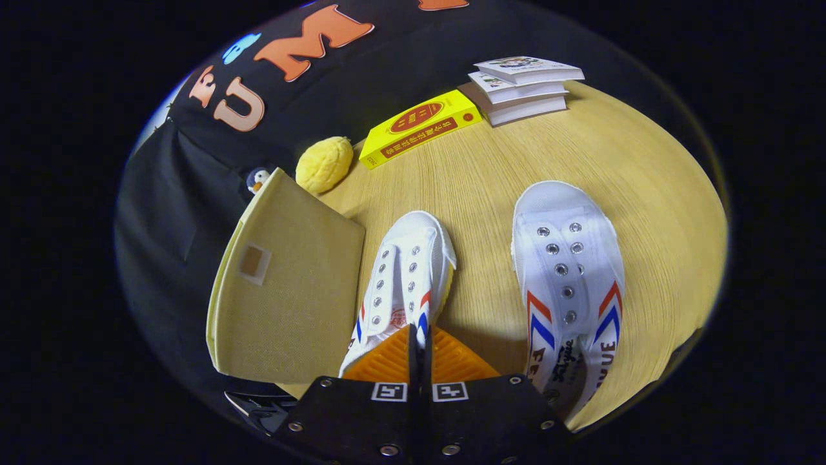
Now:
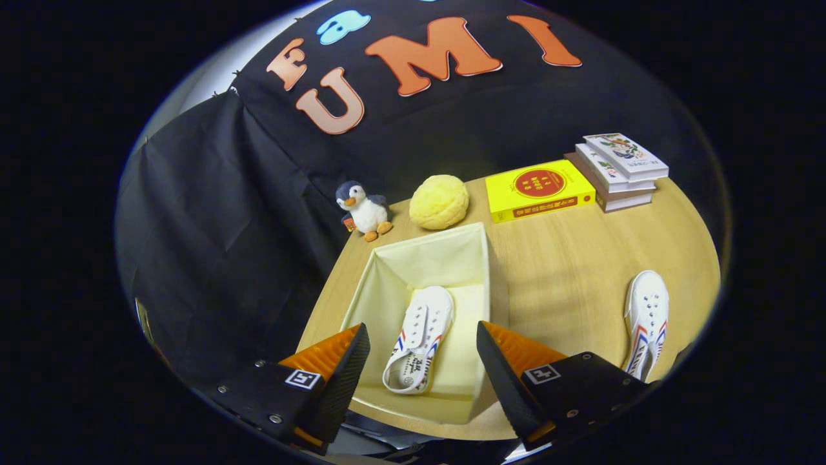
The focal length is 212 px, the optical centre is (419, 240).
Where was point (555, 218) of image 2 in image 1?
[430, 147]
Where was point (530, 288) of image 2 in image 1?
[384, 230]
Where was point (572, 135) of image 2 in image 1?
[468, 68]
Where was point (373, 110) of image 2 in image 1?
[270, 101]
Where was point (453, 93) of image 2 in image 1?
[332, 65]
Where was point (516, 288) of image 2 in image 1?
[371, 232]
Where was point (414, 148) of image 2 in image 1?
[313, 122]
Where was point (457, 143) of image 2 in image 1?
[349, 105]
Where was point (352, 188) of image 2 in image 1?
[257, 174]
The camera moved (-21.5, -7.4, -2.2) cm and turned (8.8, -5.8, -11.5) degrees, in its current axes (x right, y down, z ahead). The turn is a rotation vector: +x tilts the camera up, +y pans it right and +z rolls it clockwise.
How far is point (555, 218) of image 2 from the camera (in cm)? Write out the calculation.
Same point in image 1: (430, 147)
Lens distortion: too large to triangulate
Depth by eye ≈ 40.3 cm
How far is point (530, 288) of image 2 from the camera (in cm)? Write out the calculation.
Same point in image 1: (384, 230)
Lens distortion: too large to triangulate
Depth by eye ≈ 32.6 cm
